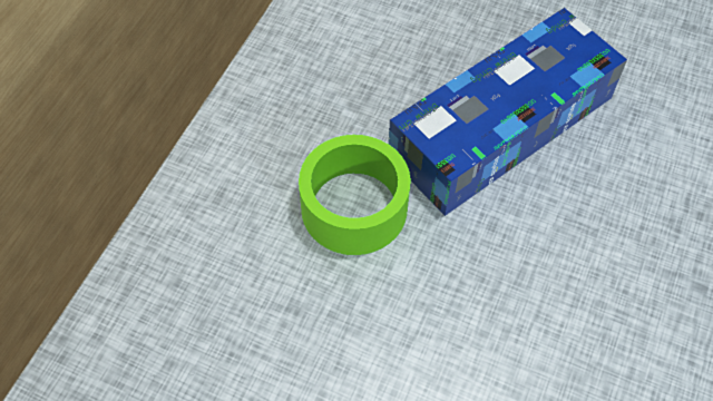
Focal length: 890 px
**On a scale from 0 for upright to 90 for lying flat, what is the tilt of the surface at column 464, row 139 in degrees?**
90 degrees

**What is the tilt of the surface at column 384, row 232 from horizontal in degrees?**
90 degrees

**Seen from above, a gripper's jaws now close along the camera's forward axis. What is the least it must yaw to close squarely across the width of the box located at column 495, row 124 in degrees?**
38 degrees

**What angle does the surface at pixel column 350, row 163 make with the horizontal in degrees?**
90 degrees

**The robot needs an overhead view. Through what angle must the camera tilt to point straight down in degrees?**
31 degrees

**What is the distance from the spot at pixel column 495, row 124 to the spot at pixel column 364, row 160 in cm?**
12 centimetres

